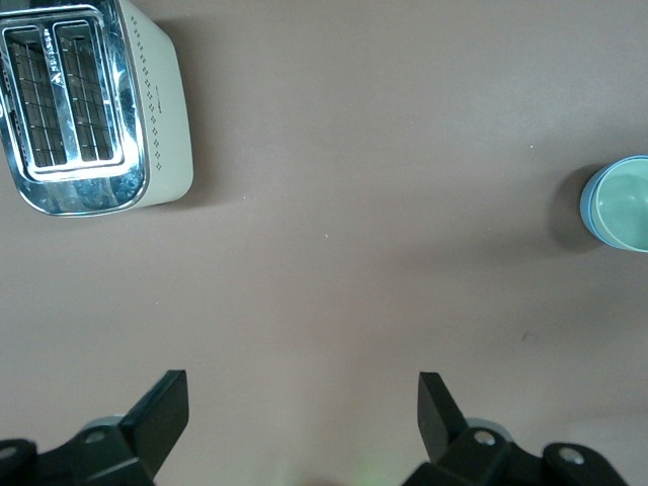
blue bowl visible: Y.
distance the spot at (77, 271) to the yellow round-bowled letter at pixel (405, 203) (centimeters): Yellow round-bowled letter not visible.
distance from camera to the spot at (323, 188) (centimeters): 60.3
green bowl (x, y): (626, 209)
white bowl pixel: No white bowl in this image.
